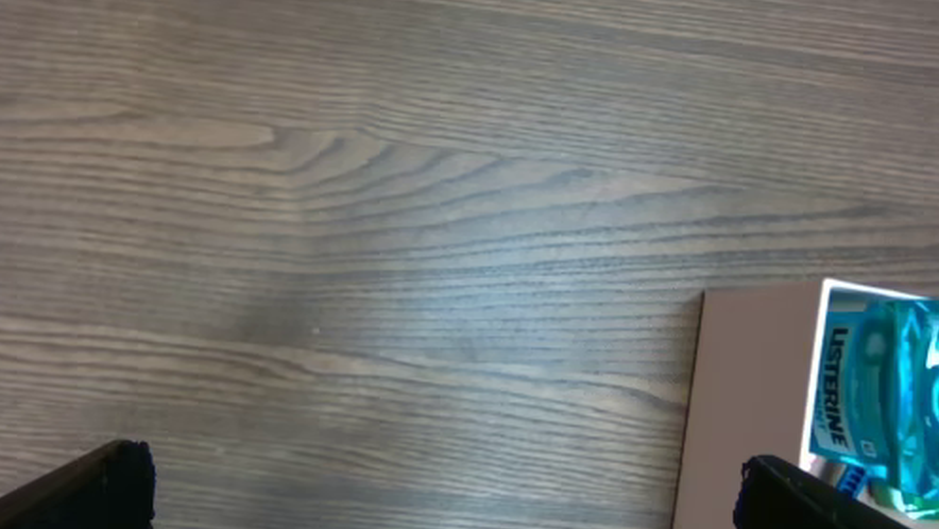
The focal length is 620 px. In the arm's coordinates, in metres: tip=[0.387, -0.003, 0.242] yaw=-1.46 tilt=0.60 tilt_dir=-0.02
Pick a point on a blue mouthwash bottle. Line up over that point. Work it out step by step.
Blue mouthwash bottle: at (928, 407)
Spot straight below the gripper: (398, 381)
Gap right in the picture ≈ 0.195 m
Gap up in the picture ≈ -0.002 m
Picture right, in the arm's axes = (cos(yaw), sin(yaw)) = (cos(-1.46), sin(-1.46)) = (0.111, -0.994)
Picture up, in the arm's axes = (-sin(yaw), cos(yaw)) = (0.994, 0.111)
Move = gap right × picture right + gap up × picture up = 0.195 × (0.111, -0.994) + (-0.002) × (0.994, 0.111) = (0.020, -0.194) m
Target = tip + move = (0.387, -0.003) + (0.020, -0.194) = (0.407, -0.197) m
Distance to move = √(0.020² + (-0.194)²) = 0.195 m
Lined up already (within 0.02 m)? 0.195 ≥ 0.02, so no
